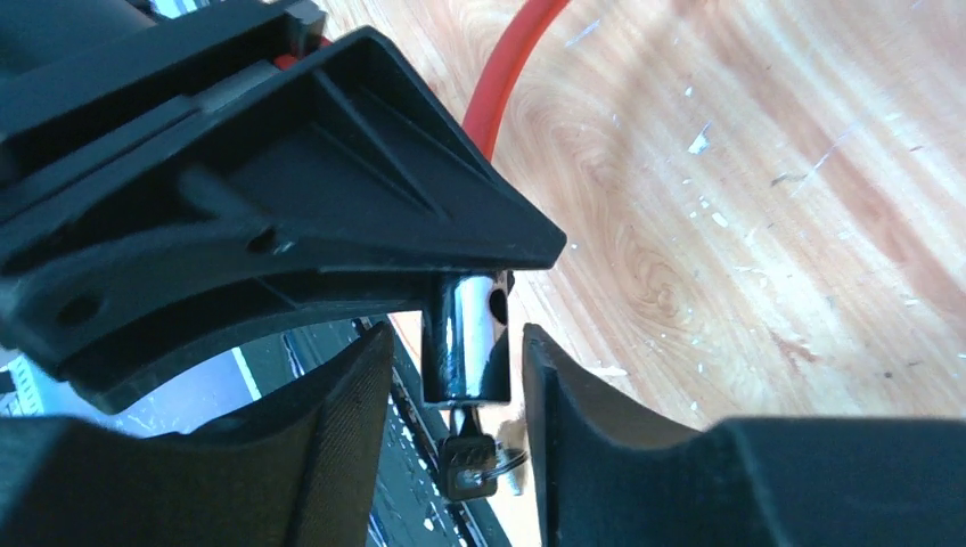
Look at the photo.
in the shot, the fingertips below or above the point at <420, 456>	above
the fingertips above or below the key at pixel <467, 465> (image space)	above
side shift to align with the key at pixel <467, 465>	3 millimetres right
